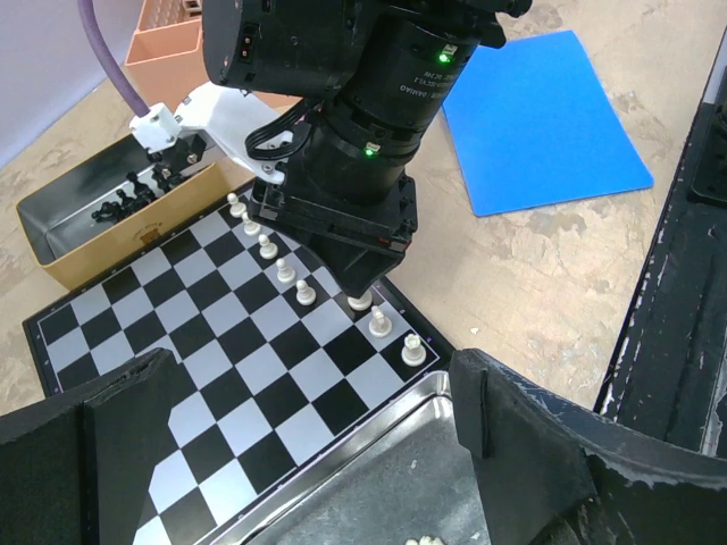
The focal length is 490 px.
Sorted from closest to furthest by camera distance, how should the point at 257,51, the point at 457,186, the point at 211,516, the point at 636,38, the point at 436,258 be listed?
the point at 257,51
the point at 211,516
the point at 436,258
the point at 457,186
the point at 636,38

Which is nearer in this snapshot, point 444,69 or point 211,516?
point 444,69

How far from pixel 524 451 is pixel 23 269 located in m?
0.552

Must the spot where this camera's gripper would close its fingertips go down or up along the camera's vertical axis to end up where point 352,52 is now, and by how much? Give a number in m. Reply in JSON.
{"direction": "up", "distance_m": 0.117}

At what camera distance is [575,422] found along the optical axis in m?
0.090

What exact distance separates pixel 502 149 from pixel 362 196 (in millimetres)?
264

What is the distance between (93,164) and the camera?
50.7 centimetres

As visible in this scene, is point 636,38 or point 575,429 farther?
point 636,38

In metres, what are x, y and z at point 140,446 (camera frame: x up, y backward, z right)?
(-0.043, -0.117, -0.055)

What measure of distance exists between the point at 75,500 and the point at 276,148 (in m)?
0.223

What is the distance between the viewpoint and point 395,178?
0.922 ft

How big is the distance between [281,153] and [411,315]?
0.564ft

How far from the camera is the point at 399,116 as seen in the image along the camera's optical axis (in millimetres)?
236

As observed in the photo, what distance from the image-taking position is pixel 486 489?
0.120 metres

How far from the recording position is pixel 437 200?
1.533ft

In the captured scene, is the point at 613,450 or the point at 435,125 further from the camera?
the point at 435,125

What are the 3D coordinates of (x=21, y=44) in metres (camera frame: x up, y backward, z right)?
(0.286, -0.592, -0.430)

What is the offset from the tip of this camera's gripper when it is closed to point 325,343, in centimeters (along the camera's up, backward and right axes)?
(-2.9, -23.3, -1.6)

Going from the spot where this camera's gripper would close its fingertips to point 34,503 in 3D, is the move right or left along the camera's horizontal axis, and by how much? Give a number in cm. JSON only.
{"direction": "left", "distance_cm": 4.0}

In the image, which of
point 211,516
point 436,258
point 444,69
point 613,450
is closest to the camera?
point 613,450

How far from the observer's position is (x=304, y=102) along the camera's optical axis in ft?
0.838

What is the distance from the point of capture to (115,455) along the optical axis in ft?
0.340

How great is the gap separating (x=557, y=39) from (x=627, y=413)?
41.8cm

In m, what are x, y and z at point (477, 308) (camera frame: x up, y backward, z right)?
(-0.029, -0.400, 0.092)

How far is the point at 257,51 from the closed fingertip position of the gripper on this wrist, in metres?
0.119

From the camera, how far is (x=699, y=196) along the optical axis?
418 mm

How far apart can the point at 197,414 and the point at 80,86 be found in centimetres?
55.2
